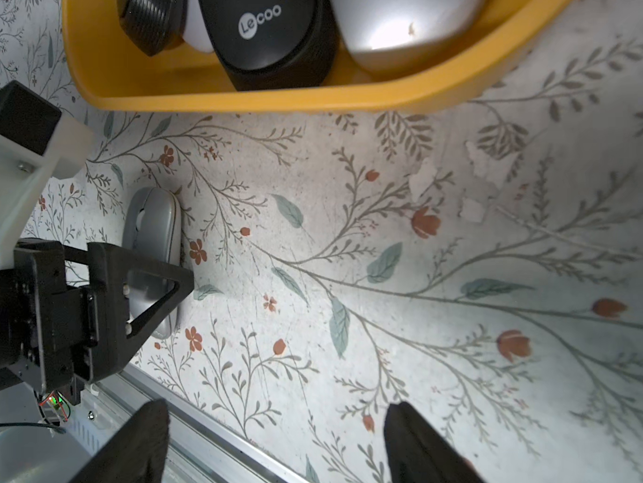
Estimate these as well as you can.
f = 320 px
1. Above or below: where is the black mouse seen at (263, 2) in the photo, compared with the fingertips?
above
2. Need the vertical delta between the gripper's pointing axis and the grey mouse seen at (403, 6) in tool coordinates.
up 108 millimeters
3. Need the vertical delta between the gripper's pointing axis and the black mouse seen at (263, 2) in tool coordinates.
up 112 millimeters
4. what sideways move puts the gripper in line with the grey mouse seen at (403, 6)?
right 46 millimeters
